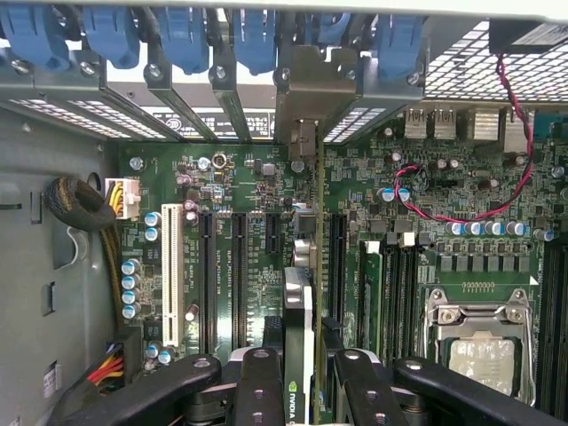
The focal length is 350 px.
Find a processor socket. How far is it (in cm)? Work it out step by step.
Pixel: (479, 347)
Edge pixels: (422, 346), (532, 346)
Size in the image = 532 - 422 = 110 px
Actual size ≈ 7.4 cm
Depth = focal length × actual size / size in the image = 350 × 7.4 / 110 = 23.5 cm
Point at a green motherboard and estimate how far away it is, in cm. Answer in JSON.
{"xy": [426, 231], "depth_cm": 22.5}
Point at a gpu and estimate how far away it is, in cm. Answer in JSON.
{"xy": [301, 329], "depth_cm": 12.8}
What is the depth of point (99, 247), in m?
0.21
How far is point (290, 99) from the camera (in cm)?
12.0
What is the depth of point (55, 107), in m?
0.13
